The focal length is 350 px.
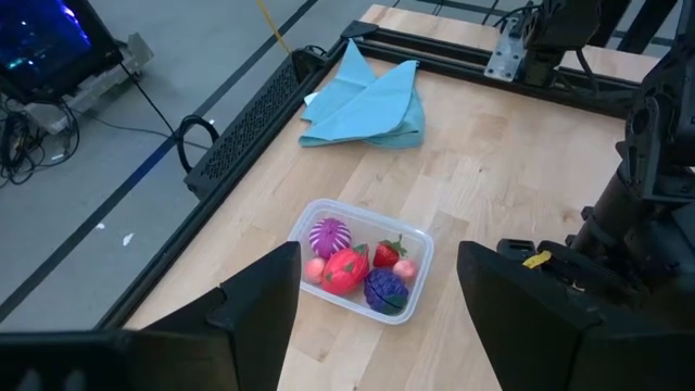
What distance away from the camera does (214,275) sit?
1.579 ft

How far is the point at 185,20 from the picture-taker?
251.6 cm

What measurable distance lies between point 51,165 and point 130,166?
0.476 m

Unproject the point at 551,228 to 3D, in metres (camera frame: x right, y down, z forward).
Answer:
(0.274, 0.041, 0.476)

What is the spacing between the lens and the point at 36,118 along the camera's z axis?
183.4cm

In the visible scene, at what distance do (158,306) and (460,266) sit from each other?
0.476m

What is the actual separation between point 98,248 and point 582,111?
1850mm

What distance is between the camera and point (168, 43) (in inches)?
93.78

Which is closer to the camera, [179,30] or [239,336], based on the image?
[239,336]

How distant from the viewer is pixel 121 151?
1.886 m

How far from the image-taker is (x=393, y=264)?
448 mm

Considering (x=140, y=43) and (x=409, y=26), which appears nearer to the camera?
(x=409, y=26)

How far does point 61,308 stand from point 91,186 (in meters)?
0.634

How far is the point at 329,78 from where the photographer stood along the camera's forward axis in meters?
0.679

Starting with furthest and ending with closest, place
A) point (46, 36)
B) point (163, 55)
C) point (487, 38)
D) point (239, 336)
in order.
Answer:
point (163, 55) → point (46, 36) → point (487, 38) → point (239, 336)

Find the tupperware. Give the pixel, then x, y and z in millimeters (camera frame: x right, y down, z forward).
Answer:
(422, 249), at (93, 65, 448)

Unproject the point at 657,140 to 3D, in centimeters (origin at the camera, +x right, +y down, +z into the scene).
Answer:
(20.7, -3.9, 23.4)

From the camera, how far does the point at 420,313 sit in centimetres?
43.0
